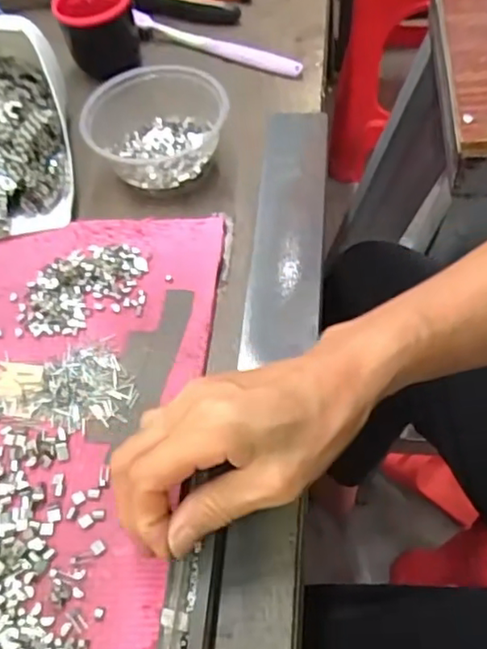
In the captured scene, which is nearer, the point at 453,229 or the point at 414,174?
the point at 453,229

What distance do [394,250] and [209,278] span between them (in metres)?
0.276

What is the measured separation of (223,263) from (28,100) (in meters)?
0.206

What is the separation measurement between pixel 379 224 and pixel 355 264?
415 millimetres

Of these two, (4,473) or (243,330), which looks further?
(243,330)

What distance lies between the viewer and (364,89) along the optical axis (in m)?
1.299

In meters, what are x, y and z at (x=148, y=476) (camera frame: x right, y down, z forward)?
(-0.041, 0.067, 0.265)

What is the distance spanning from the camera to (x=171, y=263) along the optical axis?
429 mm

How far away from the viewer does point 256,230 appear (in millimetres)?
443

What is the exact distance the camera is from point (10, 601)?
0.311m

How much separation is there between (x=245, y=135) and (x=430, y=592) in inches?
16.45

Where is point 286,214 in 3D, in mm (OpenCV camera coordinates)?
(32, -77, 446)

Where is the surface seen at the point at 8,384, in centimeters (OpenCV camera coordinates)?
(-14.6, 3.9, 39.0)

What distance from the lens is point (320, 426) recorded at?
0.891 feet

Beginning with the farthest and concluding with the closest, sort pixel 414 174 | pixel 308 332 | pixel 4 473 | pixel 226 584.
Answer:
1. pixel 414 174
2. pixel 308 332
3. pixel 4 473
4. pixel 226 584

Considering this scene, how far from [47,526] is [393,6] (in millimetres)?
1164

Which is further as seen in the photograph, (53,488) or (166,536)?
(53,488)

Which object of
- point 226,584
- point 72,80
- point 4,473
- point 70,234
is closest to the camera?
point 226,584

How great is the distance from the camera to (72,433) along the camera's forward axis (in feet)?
1.197

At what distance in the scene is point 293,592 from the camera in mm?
314

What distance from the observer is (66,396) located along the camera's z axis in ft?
1.234

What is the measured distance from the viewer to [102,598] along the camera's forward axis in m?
0.310

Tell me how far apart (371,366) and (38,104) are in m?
0.364
